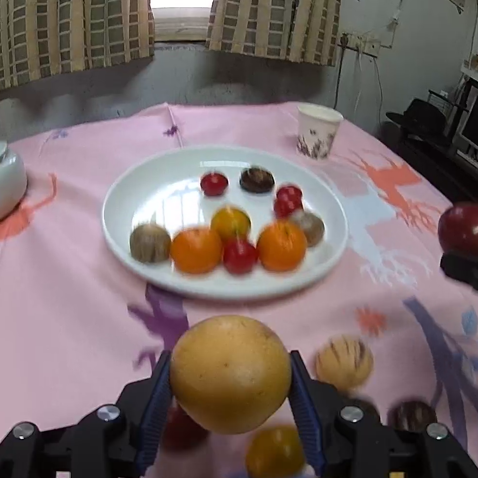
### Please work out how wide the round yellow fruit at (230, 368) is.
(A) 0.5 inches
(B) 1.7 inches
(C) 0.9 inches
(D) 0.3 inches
B

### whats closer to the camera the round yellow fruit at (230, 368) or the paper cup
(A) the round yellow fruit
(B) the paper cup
A

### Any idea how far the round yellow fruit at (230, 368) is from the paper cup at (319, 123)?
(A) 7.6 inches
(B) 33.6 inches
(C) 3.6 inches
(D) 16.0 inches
D

